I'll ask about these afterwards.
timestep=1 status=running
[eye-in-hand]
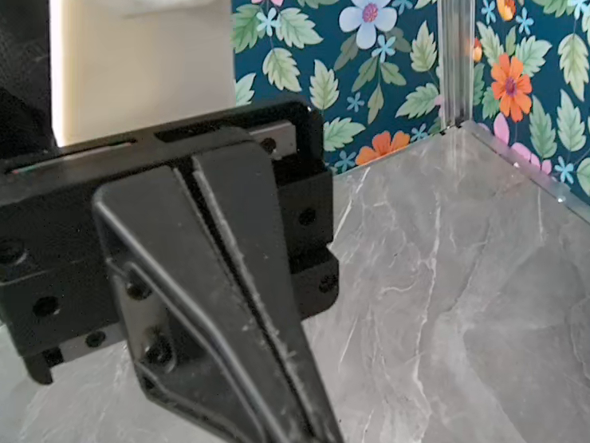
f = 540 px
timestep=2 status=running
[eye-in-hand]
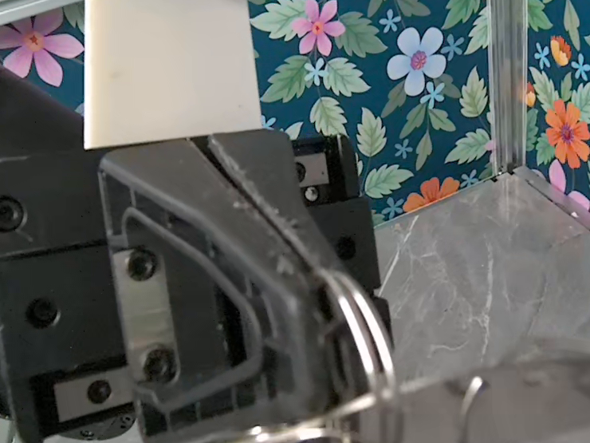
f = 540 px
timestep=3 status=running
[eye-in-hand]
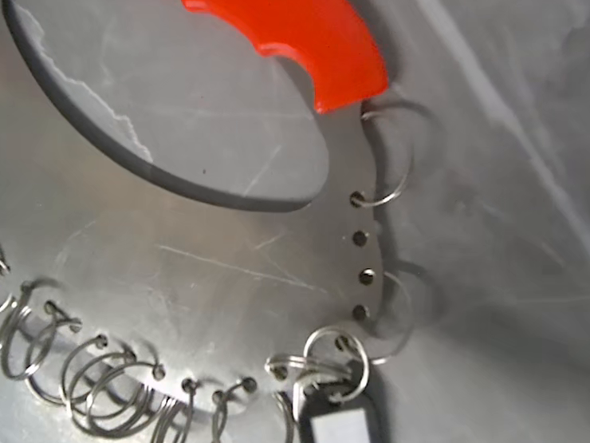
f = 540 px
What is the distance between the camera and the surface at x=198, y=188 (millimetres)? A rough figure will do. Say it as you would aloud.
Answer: One hundred fifty-eight millimetres.
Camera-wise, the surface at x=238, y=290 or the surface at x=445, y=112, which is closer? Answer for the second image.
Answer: The surface at x=238, y=290.
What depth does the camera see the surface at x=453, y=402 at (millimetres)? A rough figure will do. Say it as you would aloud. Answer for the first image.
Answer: Four hundred eighty-nine millimetres.
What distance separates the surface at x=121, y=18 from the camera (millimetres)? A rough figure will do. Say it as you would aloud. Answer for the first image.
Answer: One hundred thirty millimetres.
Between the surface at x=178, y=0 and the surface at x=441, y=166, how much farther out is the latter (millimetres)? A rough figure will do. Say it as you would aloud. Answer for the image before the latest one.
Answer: Six hundred eighty-four millimetres.
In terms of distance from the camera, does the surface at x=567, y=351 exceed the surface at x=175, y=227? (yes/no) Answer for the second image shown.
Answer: Yes.
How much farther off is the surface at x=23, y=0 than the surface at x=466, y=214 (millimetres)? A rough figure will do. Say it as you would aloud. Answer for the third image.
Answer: Twenty-nine millimetres.
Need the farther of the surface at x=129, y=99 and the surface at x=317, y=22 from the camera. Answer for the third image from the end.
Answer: The surface at x=317, y=22.
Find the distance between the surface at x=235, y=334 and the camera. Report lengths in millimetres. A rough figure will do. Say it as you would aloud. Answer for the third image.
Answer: One hundred fifty-seven millimetres.
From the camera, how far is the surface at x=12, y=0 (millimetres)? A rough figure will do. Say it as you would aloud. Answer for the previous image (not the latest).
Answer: Five hundred fifty-three millimetres.
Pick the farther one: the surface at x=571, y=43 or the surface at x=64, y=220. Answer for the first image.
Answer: The surface at x=571, y=43.
